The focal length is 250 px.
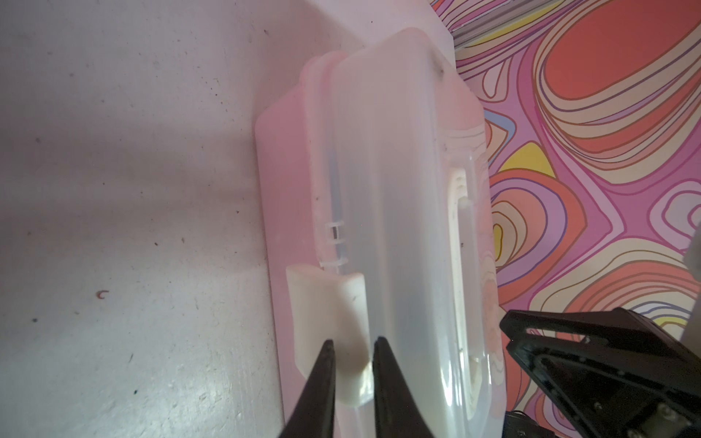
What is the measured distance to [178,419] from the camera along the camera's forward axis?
0.138m

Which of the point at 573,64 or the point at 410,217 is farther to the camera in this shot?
the point at 573,64

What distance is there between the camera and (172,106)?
0.144m

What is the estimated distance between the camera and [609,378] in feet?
0.484

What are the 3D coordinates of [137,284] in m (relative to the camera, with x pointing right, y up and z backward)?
(-0.112, -0.034, -0.127)

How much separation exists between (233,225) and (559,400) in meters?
0.228

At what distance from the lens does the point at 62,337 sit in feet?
0.352

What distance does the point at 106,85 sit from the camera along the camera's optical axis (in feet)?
0.402

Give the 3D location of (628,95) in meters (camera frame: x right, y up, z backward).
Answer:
(0.551, 0.223, -0.489)

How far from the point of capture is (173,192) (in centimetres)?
14.2

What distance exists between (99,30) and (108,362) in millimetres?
153

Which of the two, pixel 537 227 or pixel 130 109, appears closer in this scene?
pixel 130 109

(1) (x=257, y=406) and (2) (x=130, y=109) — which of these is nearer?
(2) (x=130, y=109)

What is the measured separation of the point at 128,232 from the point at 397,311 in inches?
5.56

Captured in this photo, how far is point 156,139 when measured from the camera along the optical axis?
0.137 meters

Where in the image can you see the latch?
[322,303]

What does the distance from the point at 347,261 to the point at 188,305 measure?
99mm

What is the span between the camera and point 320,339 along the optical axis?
0.341 ft
